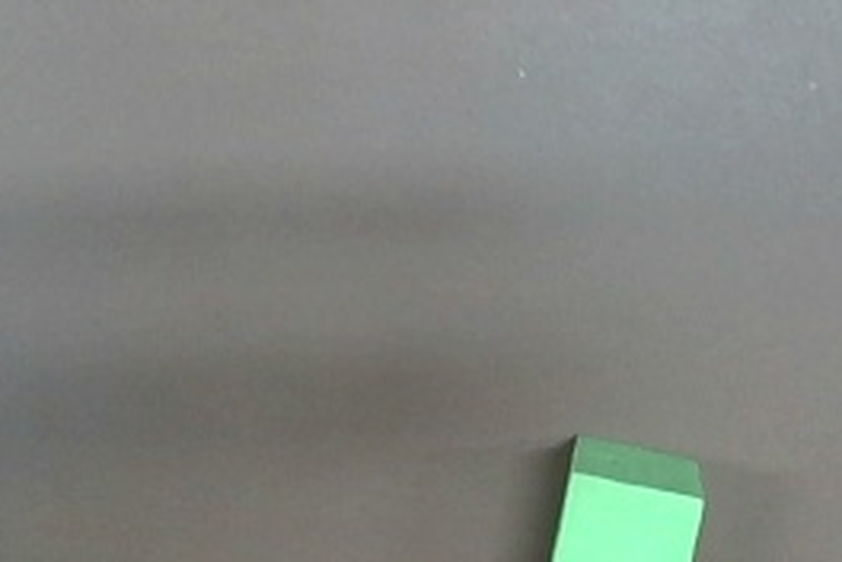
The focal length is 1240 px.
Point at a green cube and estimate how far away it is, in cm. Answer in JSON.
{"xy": [636, 499], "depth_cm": 54.4}
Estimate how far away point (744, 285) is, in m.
0.589
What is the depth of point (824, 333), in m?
0.591
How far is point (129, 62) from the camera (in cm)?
58.5
